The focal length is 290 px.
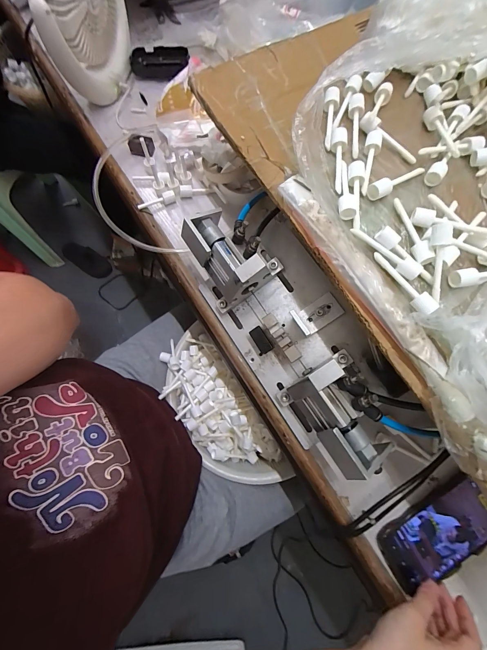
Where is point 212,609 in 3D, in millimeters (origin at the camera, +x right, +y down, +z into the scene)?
(-99, 902, 906)

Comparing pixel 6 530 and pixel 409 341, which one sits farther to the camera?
pixel 409 341

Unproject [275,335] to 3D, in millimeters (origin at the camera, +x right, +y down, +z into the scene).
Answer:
(42, 14, 375)

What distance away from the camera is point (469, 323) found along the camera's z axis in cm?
26.3

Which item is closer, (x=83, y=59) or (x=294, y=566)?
(x=83, y=59)

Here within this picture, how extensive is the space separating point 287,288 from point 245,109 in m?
0.236

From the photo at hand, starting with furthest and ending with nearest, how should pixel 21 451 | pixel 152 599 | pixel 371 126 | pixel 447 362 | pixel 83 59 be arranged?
pixel 152 599, pixel 83 59, pixel 371 126, pixel 447 362, pixel 21 451

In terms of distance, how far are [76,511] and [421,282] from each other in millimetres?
384

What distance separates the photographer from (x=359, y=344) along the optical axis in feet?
1.236

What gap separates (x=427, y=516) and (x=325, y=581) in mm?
788

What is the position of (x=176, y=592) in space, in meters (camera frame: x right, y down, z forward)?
(-0.228, 0.914, 0.973)

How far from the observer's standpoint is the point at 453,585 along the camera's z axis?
14.18 inches

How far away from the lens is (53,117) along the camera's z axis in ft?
2.524

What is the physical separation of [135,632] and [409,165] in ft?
4.623

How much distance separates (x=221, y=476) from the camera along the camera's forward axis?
1.757ft

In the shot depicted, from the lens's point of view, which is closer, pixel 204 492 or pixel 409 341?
pixel 409 341

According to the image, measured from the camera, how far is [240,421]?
0.533 m

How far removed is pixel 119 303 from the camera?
119.3cm

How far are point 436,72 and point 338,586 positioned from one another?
4.107ft

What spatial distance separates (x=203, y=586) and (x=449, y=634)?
3.064ft

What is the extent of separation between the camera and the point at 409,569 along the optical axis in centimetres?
36.3

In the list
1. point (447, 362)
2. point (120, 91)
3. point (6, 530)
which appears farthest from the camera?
point (120, 91)

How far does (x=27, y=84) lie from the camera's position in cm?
76.4
